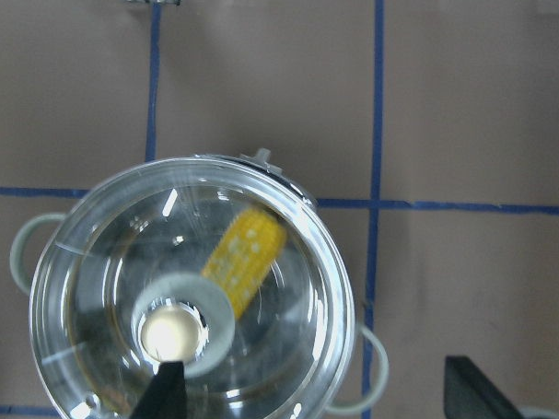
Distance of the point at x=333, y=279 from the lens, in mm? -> approx. 326 millimetres
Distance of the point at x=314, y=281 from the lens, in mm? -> approx. 381 millimetres
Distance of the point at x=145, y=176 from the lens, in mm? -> approx. 333 millimetres
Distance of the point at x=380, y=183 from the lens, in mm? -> approx. 458 millimetres
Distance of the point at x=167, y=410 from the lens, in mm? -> approx. 123 millimetres
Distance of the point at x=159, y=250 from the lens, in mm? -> approx. 414 millimetres
